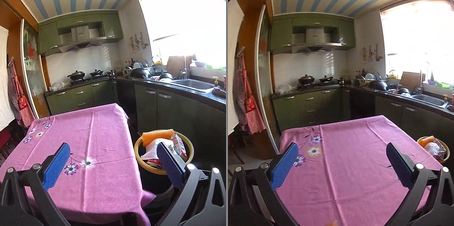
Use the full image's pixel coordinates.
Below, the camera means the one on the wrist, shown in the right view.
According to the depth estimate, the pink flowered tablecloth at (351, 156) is 0.38 metres from the camera.
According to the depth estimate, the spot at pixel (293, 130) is 0.54 metres from the camera.
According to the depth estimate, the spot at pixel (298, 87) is 1.98 metres from the camera.
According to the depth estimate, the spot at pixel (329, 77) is 2.00 metres from the camera.
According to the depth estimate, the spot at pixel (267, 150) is 1.15 metres from the camera.
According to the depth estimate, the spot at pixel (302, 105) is 1.75 metres from the camera.
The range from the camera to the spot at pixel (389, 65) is 1.55 metres.
